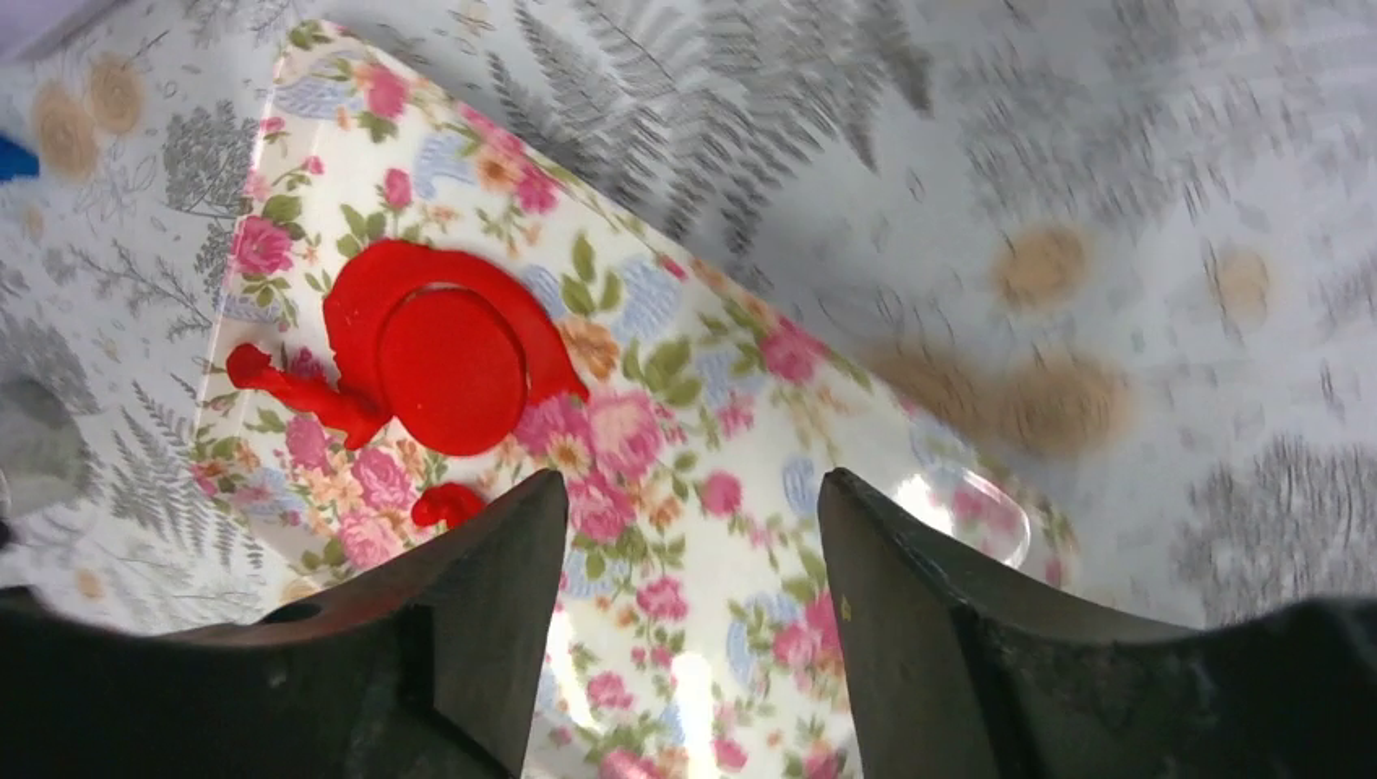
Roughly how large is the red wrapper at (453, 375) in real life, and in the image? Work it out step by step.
True size ≈ 6.2 cm
Edges: (438, 288), (467, 455)
Size in pixels = √((467 - 438)² + (455 - 288)²) = 169 px
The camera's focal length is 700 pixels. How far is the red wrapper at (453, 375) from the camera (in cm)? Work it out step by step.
Distance = focal length · true size / size in pixels = 700 · 6.2 / 169 = 25.7 cm
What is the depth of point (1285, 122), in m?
0.16
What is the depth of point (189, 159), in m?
0.28
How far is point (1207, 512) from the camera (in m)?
0.19
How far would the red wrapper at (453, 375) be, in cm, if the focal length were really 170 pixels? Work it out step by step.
Distance = focal length · true size / size in pixels = 170 · 6.2 / 169 = 6.2 cm
